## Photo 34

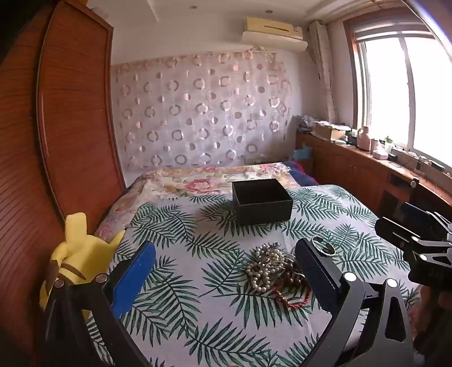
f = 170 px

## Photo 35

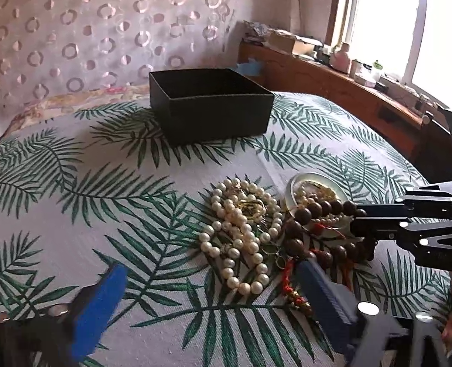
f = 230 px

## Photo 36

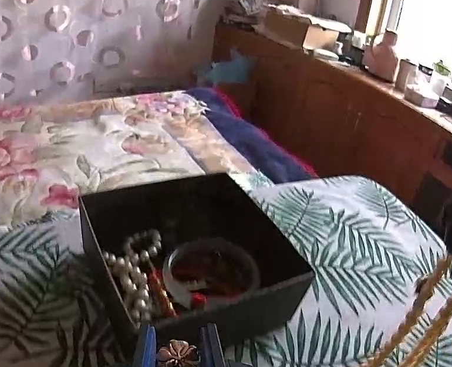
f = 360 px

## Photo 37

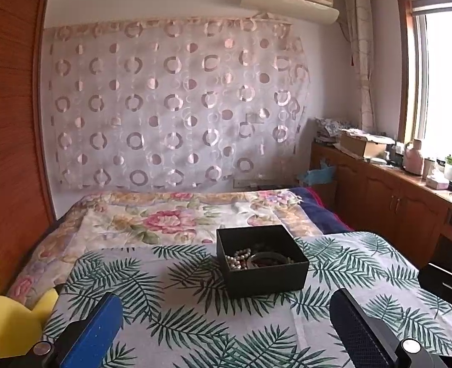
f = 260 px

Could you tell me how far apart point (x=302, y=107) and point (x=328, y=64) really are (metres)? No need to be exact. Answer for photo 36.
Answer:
~0.3 m
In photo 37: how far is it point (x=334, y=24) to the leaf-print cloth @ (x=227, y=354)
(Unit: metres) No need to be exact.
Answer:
Best guess: 2.8 m.
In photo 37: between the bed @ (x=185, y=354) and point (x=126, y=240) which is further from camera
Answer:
point (x=126, y=240)
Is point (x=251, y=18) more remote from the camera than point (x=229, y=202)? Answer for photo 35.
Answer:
Yes
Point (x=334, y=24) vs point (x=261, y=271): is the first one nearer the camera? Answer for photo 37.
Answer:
No
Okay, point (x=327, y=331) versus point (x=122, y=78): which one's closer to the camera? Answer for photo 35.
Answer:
Point (x=327, y=331), I think.
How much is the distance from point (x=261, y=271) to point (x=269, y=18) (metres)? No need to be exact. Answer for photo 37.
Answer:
I get 2.3 m.
